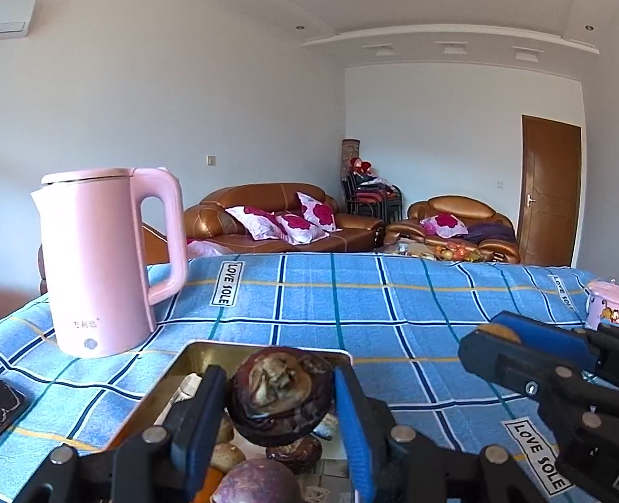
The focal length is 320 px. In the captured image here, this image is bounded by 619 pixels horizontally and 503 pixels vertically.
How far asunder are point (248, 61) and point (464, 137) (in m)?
2.829

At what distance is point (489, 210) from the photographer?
3.460m

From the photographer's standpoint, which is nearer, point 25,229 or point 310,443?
point 310,443

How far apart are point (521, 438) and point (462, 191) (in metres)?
4.242

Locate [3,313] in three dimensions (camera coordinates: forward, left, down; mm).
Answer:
(1324, 1954, 324)

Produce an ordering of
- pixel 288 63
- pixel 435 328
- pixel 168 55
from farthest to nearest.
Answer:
pixel 288 63 > pixel 168 55 > pixel 435 328

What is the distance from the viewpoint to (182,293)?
1.446ft

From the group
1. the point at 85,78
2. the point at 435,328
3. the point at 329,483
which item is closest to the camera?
the point at 329,483

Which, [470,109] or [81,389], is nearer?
[81,389]

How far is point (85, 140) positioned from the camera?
173.7cm

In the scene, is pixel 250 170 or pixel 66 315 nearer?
pixel 66 315

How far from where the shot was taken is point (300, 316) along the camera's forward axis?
1.343 ft

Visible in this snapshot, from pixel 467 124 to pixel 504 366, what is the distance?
14.808 ft

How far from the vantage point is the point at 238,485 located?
127 mm

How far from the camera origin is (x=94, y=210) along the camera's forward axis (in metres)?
0.283

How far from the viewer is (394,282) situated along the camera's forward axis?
0.474m

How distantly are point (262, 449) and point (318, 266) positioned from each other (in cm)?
32.4

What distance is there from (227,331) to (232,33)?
3.310m

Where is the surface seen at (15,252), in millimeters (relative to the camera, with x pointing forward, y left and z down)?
(1402, 1842, -73)

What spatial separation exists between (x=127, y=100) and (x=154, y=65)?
1.335 feet

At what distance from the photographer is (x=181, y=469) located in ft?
0.195

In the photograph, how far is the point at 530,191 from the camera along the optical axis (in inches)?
135.98

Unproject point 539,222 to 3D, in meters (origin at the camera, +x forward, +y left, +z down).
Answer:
(3.454, -3.048, -0.492)
